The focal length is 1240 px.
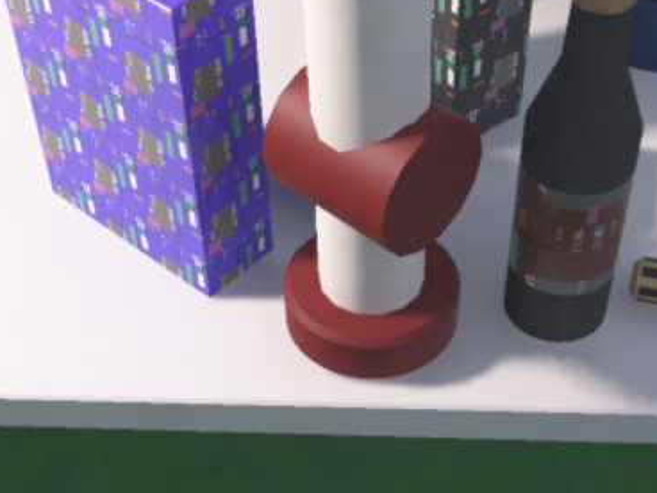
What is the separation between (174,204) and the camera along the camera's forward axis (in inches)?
28.32

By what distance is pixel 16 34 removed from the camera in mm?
738

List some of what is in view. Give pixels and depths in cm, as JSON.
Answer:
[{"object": "bottle", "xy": [577, 161], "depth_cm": 62.9}, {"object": "box", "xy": [140, 75], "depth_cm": 66.5}]

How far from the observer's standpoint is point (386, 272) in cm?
67.4

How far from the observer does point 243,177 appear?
0.723 m

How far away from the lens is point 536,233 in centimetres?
67.4

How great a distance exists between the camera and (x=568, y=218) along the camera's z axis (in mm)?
657

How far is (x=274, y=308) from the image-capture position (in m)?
0.749

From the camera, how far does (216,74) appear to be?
66.0cm

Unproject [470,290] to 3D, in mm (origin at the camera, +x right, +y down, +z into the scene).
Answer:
(86, 27, 756)

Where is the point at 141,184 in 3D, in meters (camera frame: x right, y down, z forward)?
(-0.111, -0.037, 0.734)
